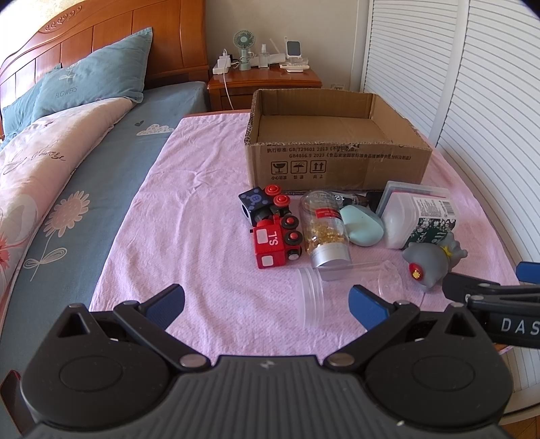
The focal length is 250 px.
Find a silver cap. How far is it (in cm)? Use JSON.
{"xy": [334, 253], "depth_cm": 22.4}
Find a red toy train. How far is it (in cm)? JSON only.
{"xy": [278, 239], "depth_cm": 25.1}
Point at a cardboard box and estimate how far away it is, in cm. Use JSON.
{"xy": [321, 153], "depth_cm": 28.7}
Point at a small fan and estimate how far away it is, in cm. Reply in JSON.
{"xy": [244, 40], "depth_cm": 93.4}
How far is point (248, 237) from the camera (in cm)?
29.2
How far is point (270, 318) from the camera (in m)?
0.224
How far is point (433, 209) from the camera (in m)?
0.226
